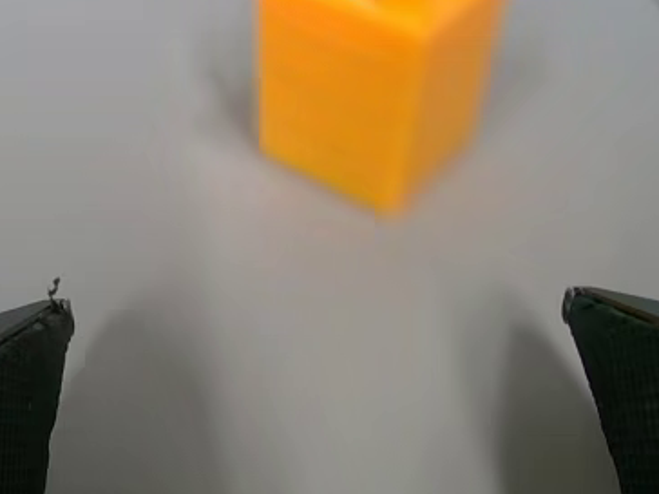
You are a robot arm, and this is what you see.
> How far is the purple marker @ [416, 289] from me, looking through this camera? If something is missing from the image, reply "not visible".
not visible
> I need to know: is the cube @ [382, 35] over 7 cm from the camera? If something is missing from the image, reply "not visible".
Yes.
